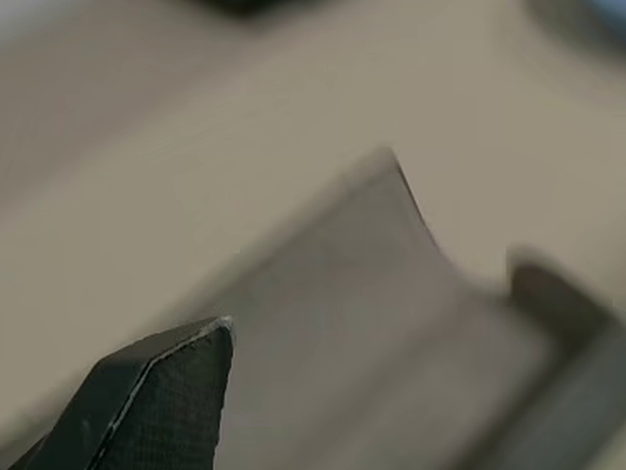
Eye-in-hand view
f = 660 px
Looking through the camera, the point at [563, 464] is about 17.1 cm away.
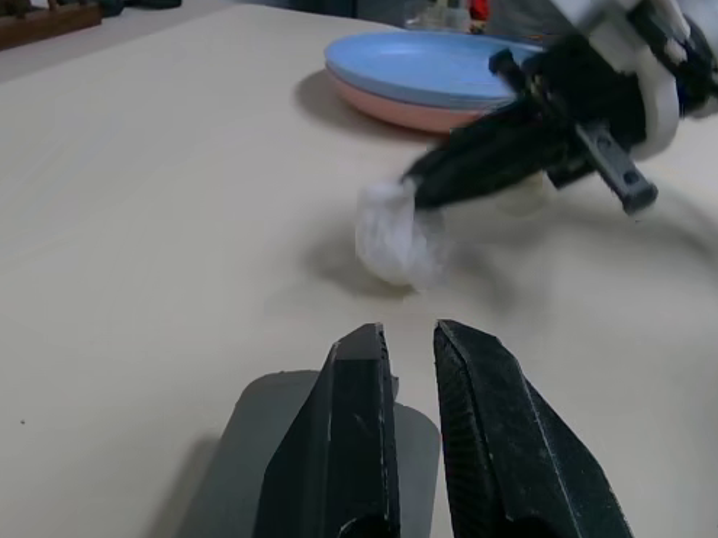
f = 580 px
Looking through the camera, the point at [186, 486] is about 17.4 cm away.
